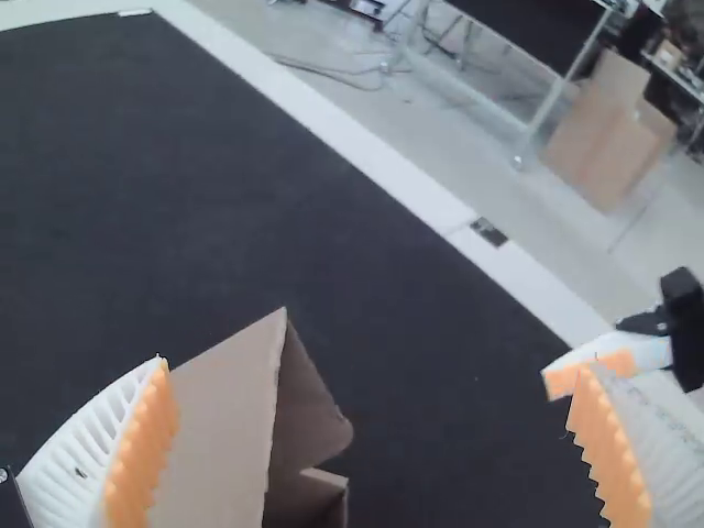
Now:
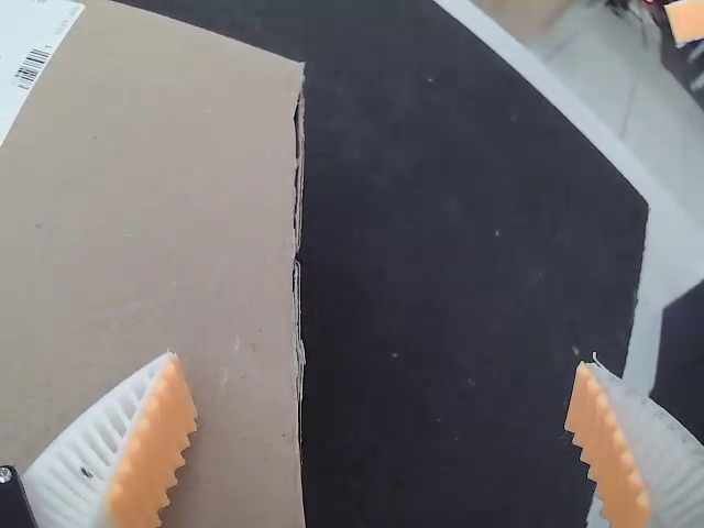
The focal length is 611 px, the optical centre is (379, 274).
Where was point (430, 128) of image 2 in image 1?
[451, 438]
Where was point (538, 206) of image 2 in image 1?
[539, 490]
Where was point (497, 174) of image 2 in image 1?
[506, 469]
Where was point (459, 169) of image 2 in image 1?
[471, 474]
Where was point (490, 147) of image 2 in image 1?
[503, 444]
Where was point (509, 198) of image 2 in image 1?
[513, 490]
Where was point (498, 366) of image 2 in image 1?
out of view
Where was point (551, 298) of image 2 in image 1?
out of view
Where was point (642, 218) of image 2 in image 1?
hidden
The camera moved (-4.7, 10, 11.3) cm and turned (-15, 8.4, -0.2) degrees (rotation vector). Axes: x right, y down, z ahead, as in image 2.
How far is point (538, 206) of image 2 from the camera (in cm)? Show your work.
In image 1: (539, 490)
Lens distortion: too large to triangulate
Depth by eye: about 40.4 cm
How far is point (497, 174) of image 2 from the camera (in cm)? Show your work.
In image 1: (506, 469)
Lens distortion: too large to triangulate
Depth by eye: about 39.7 cm
